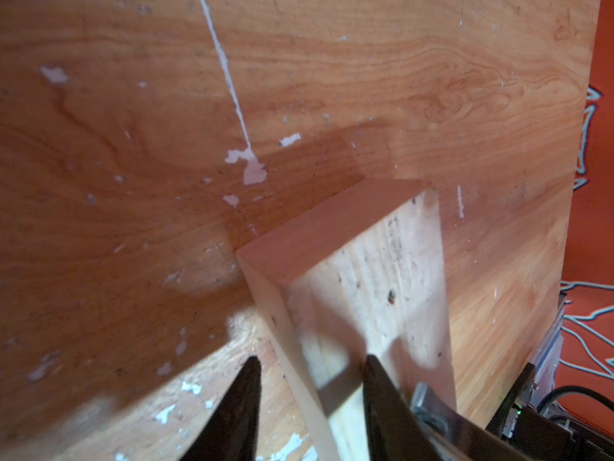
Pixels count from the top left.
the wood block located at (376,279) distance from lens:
0.09 m
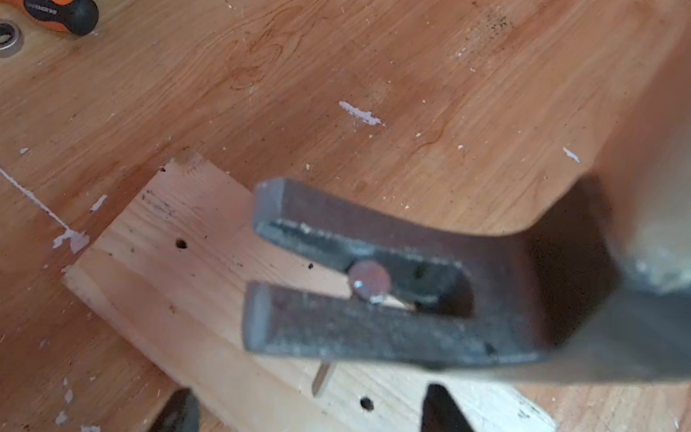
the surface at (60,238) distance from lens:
0.25 m
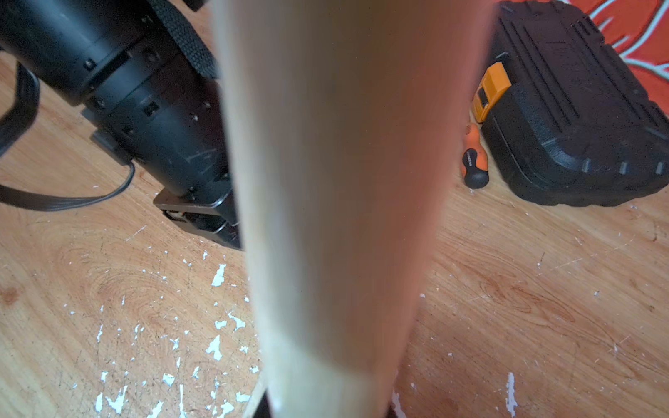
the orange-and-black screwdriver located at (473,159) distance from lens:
0.30 m
